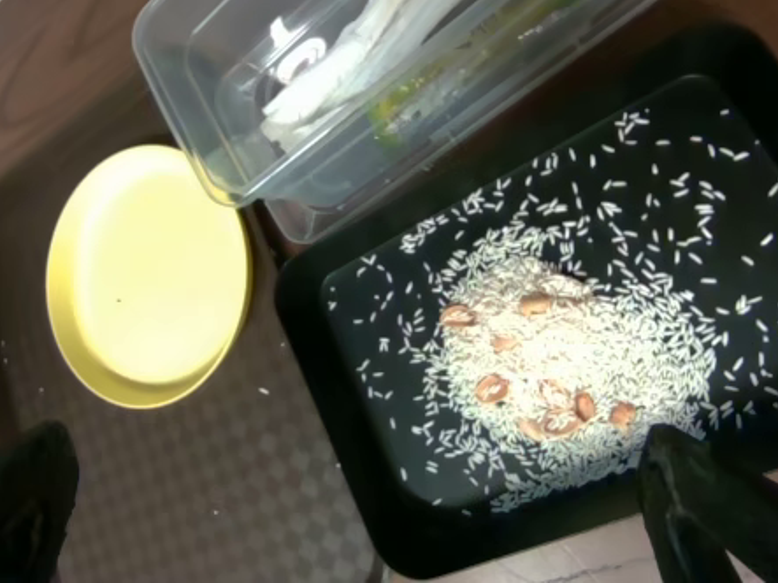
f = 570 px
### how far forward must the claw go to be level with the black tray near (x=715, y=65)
21.8cm

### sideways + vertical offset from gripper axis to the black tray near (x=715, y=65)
right 17.6cm / up 4.5cm

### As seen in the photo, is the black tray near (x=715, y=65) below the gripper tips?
no

